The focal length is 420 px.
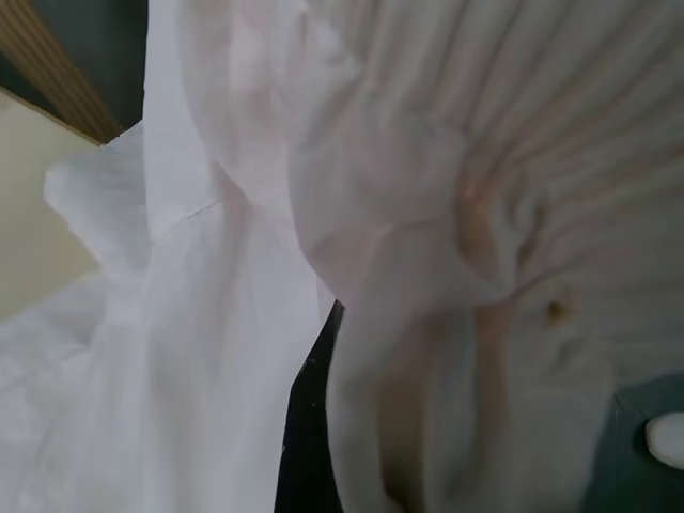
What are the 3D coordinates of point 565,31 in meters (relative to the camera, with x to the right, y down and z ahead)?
(0.045, -0.044, 0.082)

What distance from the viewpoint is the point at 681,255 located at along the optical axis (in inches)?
3.15

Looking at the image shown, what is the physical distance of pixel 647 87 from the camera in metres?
0.084

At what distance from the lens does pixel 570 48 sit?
8.5 cm

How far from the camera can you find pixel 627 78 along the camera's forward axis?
0.278 feet

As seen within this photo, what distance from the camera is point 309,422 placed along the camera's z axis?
0.203ft

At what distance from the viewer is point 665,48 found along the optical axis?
80mm

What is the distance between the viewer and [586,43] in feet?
0.271

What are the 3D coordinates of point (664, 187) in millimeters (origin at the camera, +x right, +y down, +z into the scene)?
(66, -14, 83)

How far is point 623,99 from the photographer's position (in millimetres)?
87

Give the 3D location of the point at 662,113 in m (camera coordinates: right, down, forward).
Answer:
(0.066, -0.029, 0.085)

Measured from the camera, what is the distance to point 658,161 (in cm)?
8.6
